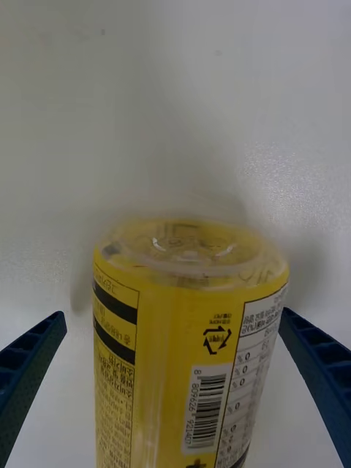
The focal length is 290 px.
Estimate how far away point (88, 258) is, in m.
0.132
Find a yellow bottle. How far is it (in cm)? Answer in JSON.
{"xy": [184, 338], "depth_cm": 7.1}
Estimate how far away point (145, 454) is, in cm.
8.6
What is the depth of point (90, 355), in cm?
14.8
